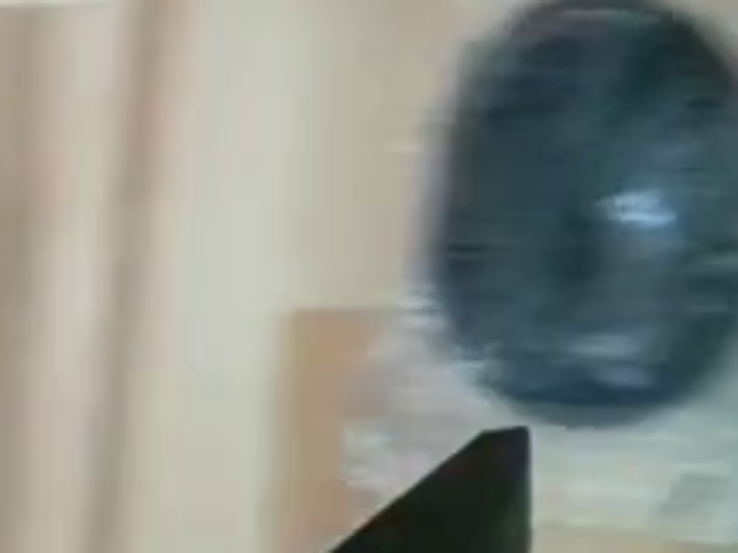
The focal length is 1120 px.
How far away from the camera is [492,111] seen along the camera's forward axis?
24.8cm

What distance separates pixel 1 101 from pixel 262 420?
0.102m

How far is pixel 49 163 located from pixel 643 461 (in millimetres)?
157

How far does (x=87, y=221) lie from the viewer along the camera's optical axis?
0.277 meters

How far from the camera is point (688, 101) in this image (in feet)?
0.770

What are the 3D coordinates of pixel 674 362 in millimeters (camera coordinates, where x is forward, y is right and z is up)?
(230, 65, -18)

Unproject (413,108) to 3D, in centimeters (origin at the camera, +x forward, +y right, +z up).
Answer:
(26.0, 1.1, 3.9)

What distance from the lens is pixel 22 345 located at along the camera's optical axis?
27.7cm

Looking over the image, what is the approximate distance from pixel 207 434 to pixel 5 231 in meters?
0.071

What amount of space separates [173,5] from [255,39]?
0.90 inches

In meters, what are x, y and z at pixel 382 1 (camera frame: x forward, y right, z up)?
(0.266, 0.004, 0.064)

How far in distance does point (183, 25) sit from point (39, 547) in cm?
12.5

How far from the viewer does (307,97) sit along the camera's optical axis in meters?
0.267

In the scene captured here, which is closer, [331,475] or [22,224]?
[331,475]

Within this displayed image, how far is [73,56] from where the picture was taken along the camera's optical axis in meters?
0.285

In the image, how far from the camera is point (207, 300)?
0.267 m

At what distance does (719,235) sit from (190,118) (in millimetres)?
127

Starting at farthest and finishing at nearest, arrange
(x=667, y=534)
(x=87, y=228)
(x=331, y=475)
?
(x=87, y=228) → (x=331, y=475) → (x=667, y=534)

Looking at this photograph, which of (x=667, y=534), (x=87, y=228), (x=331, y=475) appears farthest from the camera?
(x=87, y=228)

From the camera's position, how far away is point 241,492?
0.258 m

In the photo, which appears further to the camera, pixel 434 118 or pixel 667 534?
pixel 434 118

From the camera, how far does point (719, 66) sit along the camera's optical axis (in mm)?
237

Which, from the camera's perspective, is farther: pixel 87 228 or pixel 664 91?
pixel 87 228
